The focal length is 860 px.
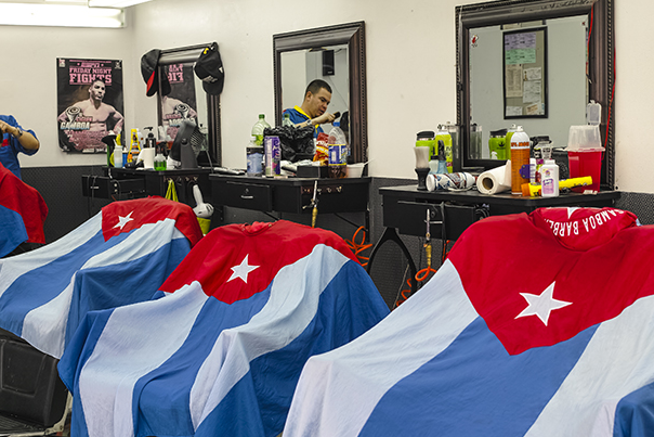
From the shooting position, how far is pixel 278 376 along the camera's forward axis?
256cm

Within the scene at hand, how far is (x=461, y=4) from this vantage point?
12.9 feet

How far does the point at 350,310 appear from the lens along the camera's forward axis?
2.83 meters

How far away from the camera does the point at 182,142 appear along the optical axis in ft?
18.1

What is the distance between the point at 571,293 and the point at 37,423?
7.26 ft

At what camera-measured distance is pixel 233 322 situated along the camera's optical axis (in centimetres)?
285

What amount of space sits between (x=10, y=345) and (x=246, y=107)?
2.36 metres

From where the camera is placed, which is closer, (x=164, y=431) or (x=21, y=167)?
(x=164, y=431)

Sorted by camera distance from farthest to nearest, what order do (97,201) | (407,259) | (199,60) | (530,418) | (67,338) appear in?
1. (97,201)
2. (199,60)
3. (407,259)
4. (67,338)
5. (530,418)

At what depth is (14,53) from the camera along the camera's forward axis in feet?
20.2

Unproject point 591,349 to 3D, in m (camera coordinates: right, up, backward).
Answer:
(0.62, -0.31, -2.06)

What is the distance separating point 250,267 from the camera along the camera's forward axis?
2966 mm

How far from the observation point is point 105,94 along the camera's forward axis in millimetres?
6466

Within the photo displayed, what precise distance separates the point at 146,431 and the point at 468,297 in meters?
1.02

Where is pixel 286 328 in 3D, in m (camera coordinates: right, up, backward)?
(-0.12, -0.33, -2.62)

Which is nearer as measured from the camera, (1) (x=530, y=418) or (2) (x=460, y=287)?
(1) (x=530, y=418)

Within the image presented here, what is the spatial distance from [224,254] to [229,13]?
2.70 m

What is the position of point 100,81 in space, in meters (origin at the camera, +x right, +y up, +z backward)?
(-1.71, 1.03, -6.44)

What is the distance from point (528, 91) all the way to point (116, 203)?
6.31 ft

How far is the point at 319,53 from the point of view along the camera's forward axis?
15.4 ft

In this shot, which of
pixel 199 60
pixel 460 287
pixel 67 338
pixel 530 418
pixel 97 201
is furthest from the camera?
pixel 97 201

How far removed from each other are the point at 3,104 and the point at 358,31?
3001mm

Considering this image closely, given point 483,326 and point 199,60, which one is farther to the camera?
point 199,60
